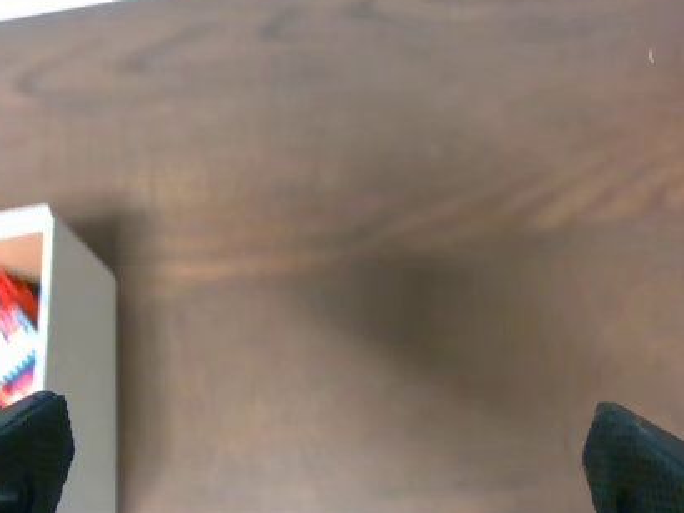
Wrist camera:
Looking at the surface at (45, 433) and the surface at (594, 262), what sits nearer the lens is the surface at (45, 433).
The surface at (193, 278) lies at a distance from the surface at (348, 265) of about 11.6cm.
The Euclidean distance from the surface at (594, 262) to the surface at (45, 433) measures 38.6cm.
The camera is separated from the surface at (348, 265) by 40.1cm.
The image puts the surface at (278, 237) at a depth of 41.4cm.
The estimated depth of the surface at (643, 117) from the camera is 45.4cm.
The Euclidean distance from the surface at (278, 237) to the surface at (423, 180) measures 12.4cm.
